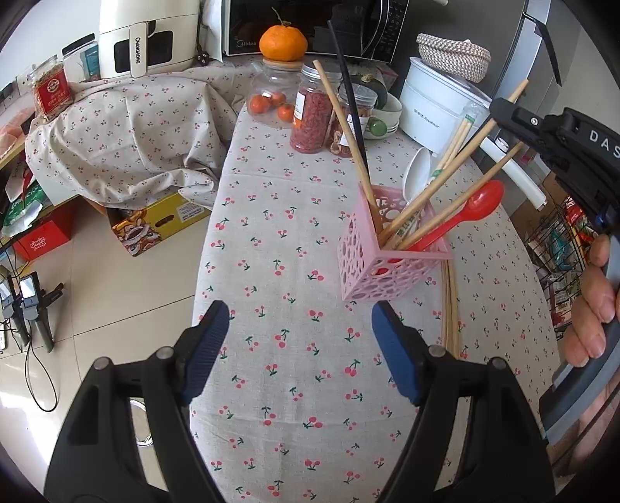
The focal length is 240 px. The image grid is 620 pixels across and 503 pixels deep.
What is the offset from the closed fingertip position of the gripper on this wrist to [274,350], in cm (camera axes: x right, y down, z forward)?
(-2.3, 6.7, 7.8)

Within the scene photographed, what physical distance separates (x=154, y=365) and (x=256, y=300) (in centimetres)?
17.2

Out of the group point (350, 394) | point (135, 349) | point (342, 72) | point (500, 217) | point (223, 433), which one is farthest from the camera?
point (135, 349)

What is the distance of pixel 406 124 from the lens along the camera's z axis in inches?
17.46

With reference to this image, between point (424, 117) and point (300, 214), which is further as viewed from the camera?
point (424, 117)

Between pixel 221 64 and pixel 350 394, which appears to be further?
pixel 221 64

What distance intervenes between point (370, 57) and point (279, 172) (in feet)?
1.50

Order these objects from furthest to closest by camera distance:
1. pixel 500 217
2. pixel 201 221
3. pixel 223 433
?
pixel 201 221, pixel 500 217, pixel 223 433

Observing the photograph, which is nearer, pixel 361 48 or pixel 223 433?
pixel 223 433

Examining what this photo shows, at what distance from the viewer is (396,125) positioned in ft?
1.35

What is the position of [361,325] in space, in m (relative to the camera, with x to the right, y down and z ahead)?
(0.064, 0.086, 0.232)

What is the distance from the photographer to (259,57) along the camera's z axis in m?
0.41

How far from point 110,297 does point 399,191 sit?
27.28 inches

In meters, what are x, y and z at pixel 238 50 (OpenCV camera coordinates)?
(-0.120, -0.383, 0.346)

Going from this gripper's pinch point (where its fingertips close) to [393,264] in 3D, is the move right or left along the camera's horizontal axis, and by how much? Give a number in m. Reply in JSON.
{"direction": "right", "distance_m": 0.076}

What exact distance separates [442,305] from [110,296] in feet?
2.40

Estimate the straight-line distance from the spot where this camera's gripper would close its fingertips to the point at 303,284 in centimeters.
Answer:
12.1

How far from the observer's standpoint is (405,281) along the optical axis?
0.21 m

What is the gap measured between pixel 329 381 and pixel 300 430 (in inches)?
2.20

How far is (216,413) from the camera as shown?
0.16 metres

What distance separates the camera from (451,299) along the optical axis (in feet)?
0.84

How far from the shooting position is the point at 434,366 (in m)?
0.07

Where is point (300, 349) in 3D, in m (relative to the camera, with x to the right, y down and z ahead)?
(0.001, 0.102, 0.212)

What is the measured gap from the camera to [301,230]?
290 millimetres

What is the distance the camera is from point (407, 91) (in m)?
0.41

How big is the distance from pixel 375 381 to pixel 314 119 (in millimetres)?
348

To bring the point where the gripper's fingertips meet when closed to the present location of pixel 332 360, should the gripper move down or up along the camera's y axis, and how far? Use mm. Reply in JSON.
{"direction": "down", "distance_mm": 78}
